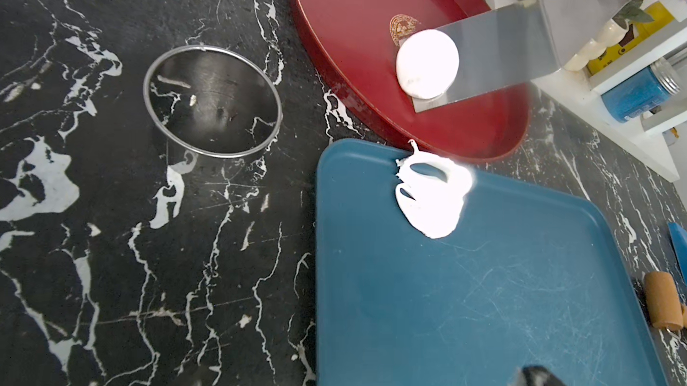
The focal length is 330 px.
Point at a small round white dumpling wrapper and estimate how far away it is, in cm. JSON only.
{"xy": [427, 56], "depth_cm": 31.4}
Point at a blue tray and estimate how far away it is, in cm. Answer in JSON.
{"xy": [437, 314], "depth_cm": 24.0}
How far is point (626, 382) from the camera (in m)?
0.316
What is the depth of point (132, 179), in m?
0.180
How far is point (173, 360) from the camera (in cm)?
16.0
